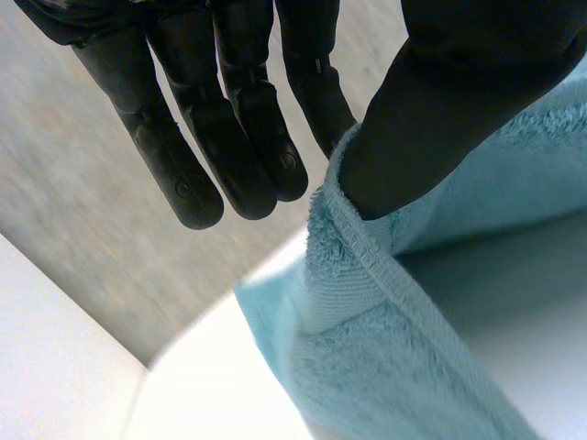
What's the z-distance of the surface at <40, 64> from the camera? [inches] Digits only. 22.0
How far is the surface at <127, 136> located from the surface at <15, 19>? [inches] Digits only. 8.9
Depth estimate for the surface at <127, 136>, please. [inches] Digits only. 23.7
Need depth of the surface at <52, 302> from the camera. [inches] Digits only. 21.6
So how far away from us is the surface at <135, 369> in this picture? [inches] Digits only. 23.7
